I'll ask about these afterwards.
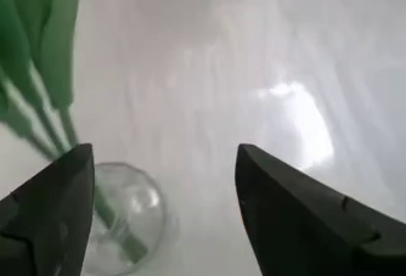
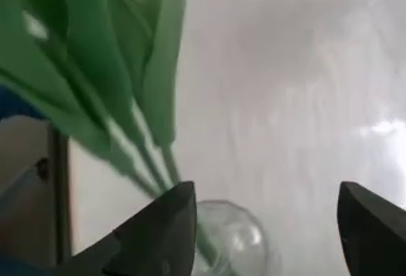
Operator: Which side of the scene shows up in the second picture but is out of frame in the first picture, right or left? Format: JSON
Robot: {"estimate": "left"}
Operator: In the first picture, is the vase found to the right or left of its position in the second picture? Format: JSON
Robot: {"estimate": "left"}
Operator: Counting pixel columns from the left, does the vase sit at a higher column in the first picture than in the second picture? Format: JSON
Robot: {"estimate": "no"}
